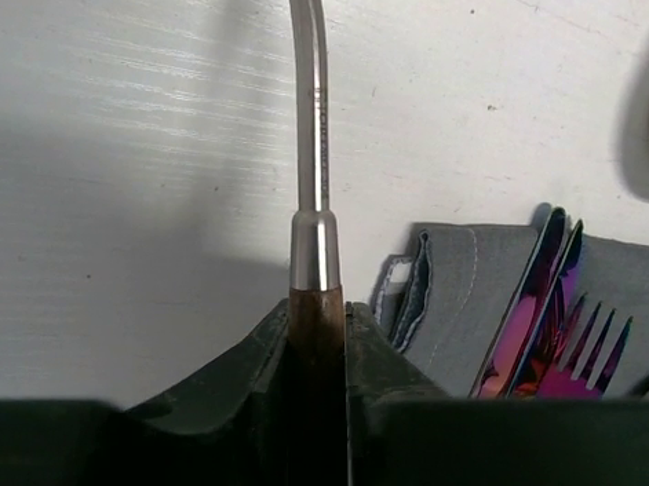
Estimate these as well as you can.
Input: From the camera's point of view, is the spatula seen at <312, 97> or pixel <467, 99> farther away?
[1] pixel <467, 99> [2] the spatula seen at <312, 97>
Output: [1]
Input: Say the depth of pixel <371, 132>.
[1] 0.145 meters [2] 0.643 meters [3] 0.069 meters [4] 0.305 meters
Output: [1]
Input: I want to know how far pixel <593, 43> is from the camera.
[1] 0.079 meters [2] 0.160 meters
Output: [2]
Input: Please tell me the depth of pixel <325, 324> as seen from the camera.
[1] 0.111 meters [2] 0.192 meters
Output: [1]
